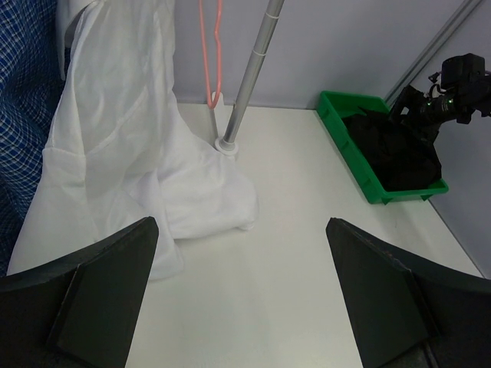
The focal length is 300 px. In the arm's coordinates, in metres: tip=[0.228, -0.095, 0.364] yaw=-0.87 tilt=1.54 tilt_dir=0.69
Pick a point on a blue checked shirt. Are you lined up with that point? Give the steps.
Blue checked shirt: at (31, 84)
Going straight down, the gripper lands at: (164, 351)
Error right in the image ≈ -0.177 m
Error up in the image ≈ 0.158 m
Image right, in the arm's axes = (cos(yaw), sin(yaw)) = (cos(-0.87), sin(-0.87)) = (0.645, -0.764)
Image up, in the arm's axes = (-sin(yaw), cos(yaw)) = (0.764, 0.645)
Move = error right · image right + error up · image up = -0.177 · (0.645, -0.764) + 0.158 · (0.764, 0.645) = (0.007, 0.237) m
Goal = tip + move = (0.228, -0.095) + (0.007, 0.237) = (0.235, 0.142) m
Length of the move = √(0.007² + 0.237²) = 0.237 m
Lined up (within 0.02 m)? 0.237 ≥ 0.02, so no
